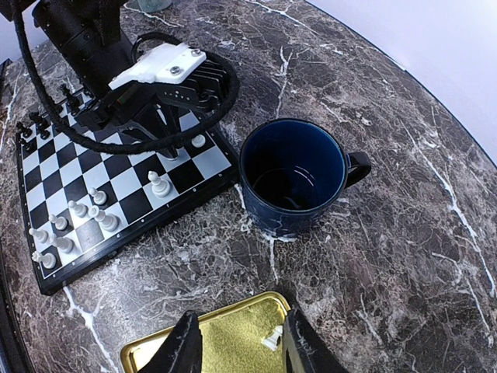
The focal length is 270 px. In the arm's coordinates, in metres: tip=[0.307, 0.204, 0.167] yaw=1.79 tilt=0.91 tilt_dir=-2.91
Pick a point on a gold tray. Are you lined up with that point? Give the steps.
Gold tray: pixel (235, 329)
Where the gripper would land, going straight down: (244, 315)
Offset right in the picture ~ -0.008 m
Offset up in the picture ~ -0.015 m
Picture right, in the arm's axes = (cos(yaw), sin(yaw)) = (cos(1.79), sin(1.79)) = (-0.217, 0.976)
Picture up, in the arm's axes = (-sin(yaw), cos(yaw)) = (-0.976, -0.217)
Move = offset right * picture right + offset up * picture up = -0.008 * (-0.217, 0.976) + (-0.015) * (-0.976, -0.217) = (0.016, -0.005) m
Goal = tip + move = (0.307, 0.204) + (0.016, -0.005) = (0.323, 0.199) m
Length of the move = sqrt(0.016**2 + (-0.005)**2) = 0.017 m
Lined up (within 0.02 m)? 0.017 < 0.02, so yes
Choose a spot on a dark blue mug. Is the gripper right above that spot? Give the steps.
Dark blue mug: pixel (296, 169)
Where the gripper would land, going straight down: (244, 315)
Offset right in the picture ~ 0.054 m
Offset up in the picture ~ 0.143 m
Picture right, in the arm's axes = (cos(yaw), sin(yaw)) = (cos(1.79), sin(1.79)) = (-0.217, 0.976)
Picture up, in the arm's axes = (-sin(yaw), cos(yaw)) = (-0.976, -0.217)
Move = offset right * picture right + offset up * picture up = 0.054 * (-0.217, 0.976) + 0.143 * (-0.976, -0.217) = (-0.151, 0.022) m
Goal = tip + move = (0.307, 0.204) + (-0.151, 0.022) = (0.156, 0.226) m
Length of the move = sqrt((-0.151)**2 + 0.022**2) = 0.153 m
Lined up (within 0.02 m)? 0.153 >= 0.02, so no
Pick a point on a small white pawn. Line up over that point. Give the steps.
Small white pawn: pixel (109, 221)
Where the gripper would land, going straight down: (244, 315)
Offset right in the picture ~ -0.138 m
Offset up in the picture ~ 0.084 m
Picture right, in the arm's axes = (cos(yaw), sin(yaw)) = (cos(1.79), sin(1.79)) = (-0.217, 0.976)
Picture up, in the arm's axes = (-sin(yaw), cos(yaw)) = (-0.976, -0.217)
Move = offset right * picture right + offset up * picture up = -0.138 * (-0.217, 0.976) + 0.084 * (-0.976, -0.217) = (-0.052, -0.153) m
Goal = tip + move = (0.307, 0.204) + (-0.052, -0.153) = (0.255, 0.051) m
Length of the move = sqrt((-0.052)**2 + (-0.153)**2) = 0.162 m
Lined up before the move (within 0.02 m)? 0.162 >= 0.02, so no
